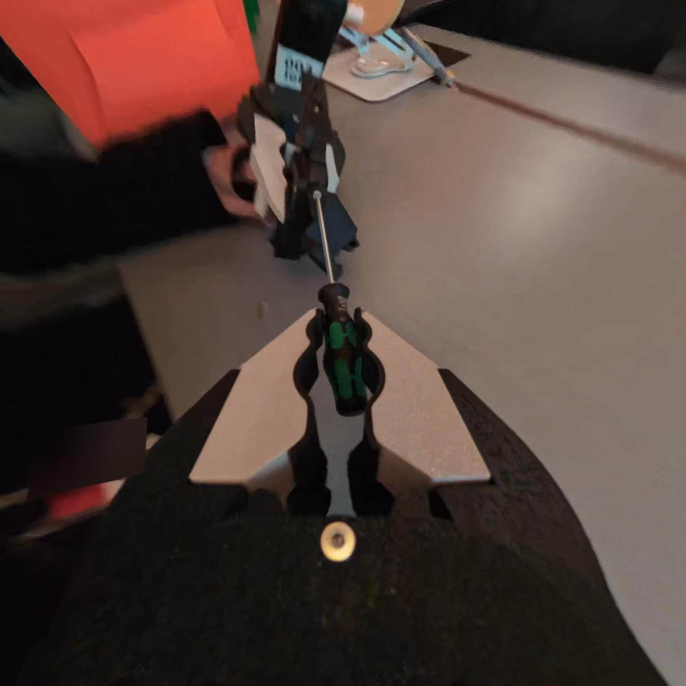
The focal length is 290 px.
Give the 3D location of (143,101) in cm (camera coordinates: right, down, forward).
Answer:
(-28.0, -33.9, 40.4)

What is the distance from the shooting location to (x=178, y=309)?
314mm

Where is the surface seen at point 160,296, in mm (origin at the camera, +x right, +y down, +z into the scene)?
(-207, -52, 326)

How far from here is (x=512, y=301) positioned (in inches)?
10.38

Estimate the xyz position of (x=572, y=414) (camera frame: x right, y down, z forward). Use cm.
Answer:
(16.7, 5.2, 20.9)

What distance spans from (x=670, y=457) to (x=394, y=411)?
23.3 cm

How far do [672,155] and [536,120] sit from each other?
160 mm

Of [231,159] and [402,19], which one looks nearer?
[231,159]

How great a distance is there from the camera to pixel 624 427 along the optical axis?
0.200 m

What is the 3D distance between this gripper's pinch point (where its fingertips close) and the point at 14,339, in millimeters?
394

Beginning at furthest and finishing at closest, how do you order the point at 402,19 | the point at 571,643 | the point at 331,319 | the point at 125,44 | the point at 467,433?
the point at 402,19, the point at 125,44, the point at 331,319, the point at 467,433, the point at 571,643

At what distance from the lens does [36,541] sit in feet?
0.673

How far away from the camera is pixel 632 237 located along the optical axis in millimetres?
280

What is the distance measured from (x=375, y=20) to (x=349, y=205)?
24.6cm

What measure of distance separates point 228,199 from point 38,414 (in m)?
0.279

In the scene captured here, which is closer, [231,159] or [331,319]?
[331,319]

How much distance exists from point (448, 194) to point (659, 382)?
270 millimetres

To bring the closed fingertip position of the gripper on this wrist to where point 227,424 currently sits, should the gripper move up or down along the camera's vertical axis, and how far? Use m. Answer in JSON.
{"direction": "down", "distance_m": 0.037}

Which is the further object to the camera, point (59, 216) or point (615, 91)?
point (615, 91)

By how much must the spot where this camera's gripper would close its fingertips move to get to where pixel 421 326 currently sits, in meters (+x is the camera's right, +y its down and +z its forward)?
(0.072, 0.000, 0.111)

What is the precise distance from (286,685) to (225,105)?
2.100 feet

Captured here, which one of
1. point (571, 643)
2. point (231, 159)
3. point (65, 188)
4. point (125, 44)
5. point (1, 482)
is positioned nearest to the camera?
point (571, 643)

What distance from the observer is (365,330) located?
0.120 metres

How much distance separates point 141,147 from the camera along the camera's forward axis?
0.309 metres

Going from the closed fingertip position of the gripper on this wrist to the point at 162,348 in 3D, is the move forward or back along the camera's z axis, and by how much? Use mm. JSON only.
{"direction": "forward", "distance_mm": 138}

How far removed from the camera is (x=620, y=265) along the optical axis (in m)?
0.267

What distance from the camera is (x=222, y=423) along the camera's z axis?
76 mm
